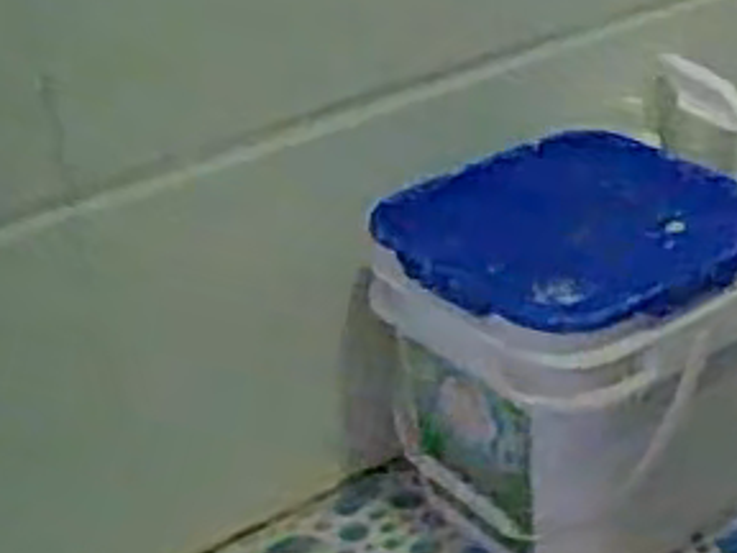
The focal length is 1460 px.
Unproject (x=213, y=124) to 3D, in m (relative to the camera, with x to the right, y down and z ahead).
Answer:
(-0.093, -0.093, 0.909)

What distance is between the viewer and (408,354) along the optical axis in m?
0.94

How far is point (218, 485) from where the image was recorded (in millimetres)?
1210

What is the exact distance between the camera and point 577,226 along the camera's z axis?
2.888ft

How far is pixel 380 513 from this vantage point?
3.260ft

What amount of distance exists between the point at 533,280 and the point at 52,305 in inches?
13.34

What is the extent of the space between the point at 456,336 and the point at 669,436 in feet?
0.45

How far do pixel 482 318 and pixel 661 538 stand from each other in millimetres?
199

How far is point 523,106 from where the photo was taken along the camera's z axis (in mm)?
1083

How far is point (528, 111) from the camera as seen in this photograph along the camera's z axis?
3.556 ft

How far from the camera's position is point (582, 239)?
870 millimetres

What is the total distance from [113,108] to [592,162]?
11.79 inches

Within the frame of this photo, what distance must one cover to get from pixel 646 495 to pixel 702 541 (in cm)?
9.0

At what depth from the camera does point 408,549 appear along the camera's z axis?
0.97 metres

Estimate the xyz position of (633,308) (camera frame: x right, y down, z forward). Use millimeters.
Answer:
(150, 18, 818)

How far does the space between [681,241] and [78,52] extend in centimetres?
36.6

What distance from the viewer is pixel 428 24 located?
106.2cm

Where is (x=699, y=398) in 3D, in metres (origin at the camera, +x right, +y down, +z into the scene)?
(0.195, 0.072, 0.846)
